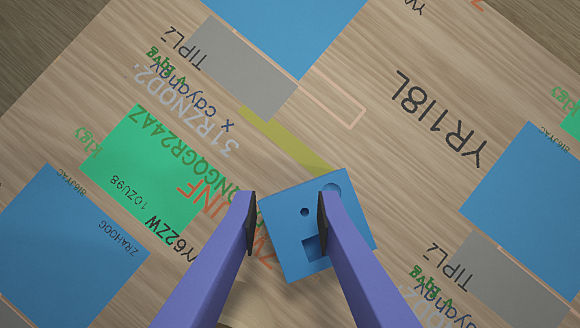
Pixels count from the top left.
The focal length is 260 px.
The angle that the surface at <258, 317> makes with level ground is 88 degrees.
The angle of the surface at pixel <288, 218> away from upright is 90 degrees.
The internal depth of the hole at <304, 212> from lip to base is 0.8 centimetres.
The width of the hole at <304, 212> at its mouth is 0.6 centimetres.
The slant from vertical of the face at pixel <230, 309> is 0 degrees.
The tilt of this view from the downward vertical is 4 degrees.
